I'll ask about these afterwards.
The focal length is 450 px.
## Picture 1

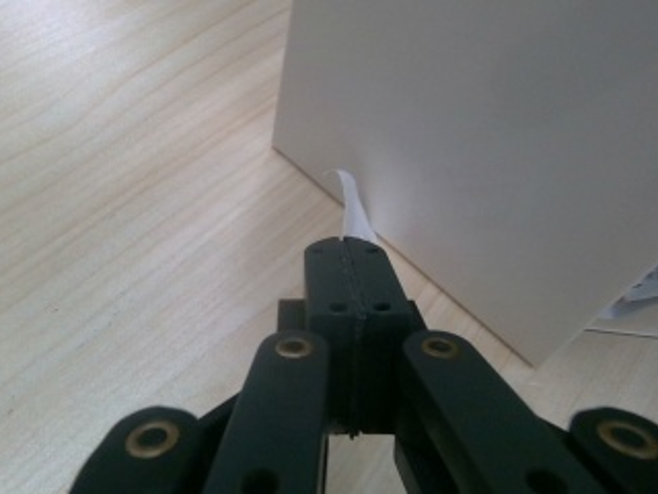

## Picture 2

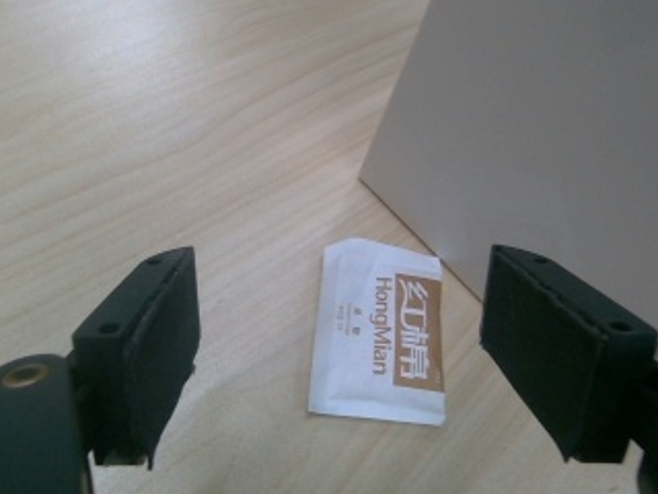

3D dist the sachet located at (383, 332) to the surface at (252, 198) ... 7.7 cm.
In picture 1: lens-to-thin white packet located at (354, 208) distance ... 15.9 cm.
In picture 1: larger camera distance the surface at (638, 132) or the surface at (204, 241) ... The surface at (204, 241).
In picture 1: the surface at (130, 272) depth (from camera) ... 14.0 cm.
